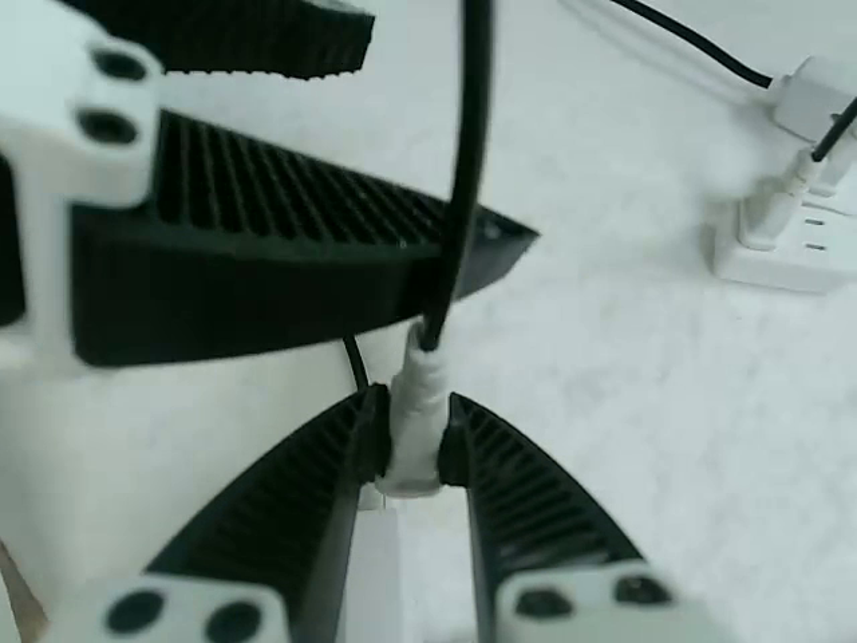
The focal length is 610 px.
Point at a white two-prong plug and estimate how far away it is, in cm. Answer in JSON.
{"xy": [414, 402], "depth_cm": 11.7}
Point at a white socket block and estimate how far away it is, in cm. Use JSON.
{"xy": [374, 561], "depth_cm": 21.1}
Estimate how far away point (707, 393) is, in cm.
22.9
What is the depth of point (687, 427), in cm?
22.4
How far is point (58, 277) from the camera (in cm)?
6.6
